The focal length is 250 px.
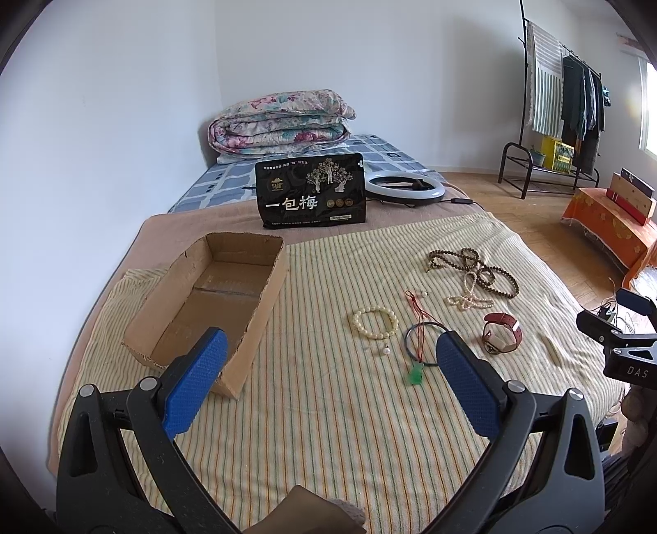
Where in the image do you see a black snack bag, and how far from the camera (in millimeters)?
[311,191], 532 millimeters

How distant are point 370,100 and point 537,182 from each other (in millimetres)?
1775

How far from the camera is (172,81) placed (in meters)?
0.684

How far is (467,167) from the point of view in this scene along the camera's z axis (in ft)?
6.099

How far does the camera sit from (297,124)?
1.120 metres

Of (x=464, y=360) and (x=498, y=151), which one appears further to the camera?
(x=498, y=151)

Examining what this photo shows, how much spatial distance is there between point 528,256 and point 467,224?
0.556ft

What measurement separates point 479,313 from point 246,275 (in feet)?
1.262

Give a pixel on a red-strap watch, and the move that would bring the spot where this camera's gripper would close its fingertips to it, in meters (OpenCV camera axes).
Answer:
(503, 337), offset (0.252, 0.078, 0.160)

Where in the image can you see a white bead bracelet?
(376, 325)

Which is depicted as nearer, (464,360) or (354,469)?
(464,360)

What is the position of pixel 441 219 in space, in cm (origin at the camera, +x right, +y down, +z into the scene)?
(26.3, -9.4, 55.0)

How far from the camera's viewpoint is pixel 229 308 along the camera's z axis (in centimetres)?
35.7

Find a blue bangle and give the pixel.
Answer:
(413, 335)

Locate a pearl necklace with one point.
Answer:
(468, 296)

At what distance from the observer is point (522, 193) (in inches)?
57.07

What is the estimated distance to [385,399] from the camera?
247mm

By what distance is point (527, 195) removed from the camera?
60.40 inches

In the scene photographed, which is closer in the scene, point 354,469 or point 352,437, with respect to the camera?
point 354,469

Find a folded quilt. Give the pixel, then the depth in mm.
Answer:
(279, 123), 1109 mm

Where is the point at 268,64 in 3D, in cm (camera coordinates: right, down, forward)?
(-39.5, -126.6, 125.5)

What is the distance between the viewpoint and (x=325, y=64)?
4.286ft

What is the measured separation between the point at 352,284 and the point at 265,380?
0.200m
